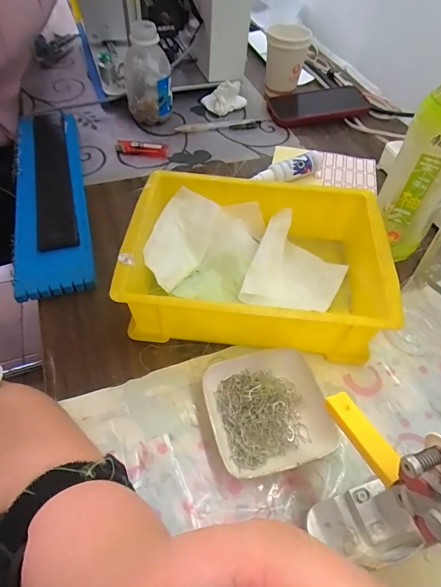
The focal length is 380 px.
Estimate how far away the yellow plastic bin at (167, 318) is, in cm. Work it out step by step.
Opposite edges: (114, 267), (401, 298)
Physical span: about 29.1 cm
Span in pixels = sqrt((401 - 114)^2 + (298 - 267)^2) = 289 px
Distance from the camera = focal length * physical span / span in pixels = 380 * 29.1 / 289 = 38.3 cm
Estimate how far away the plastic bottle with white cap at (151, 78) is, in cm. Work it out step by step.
Opposite edges: (144, 20), (150, 125)
Physical span: about 15.9 cm
Span in pixels = sqrt((150 - 144)^2 + (125 - 20)^2) = 105 px
Distance from the camera = focal length * physical span / span in pixels = 380 * 15.9 / 105 = 57.5 cm
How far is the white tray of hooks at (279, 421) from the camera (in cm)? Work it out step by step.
Opposite edges: (251, 352), (285, 470)
Physical span: about 10.3 cm
Span in pixels = sqrt((285 - 251)^2 + (470 - 352)^2) = 123 px
Distance from the camera = focal length * physical span / span in pixels = 380 * 10.3 / 123 = 31.8 cm
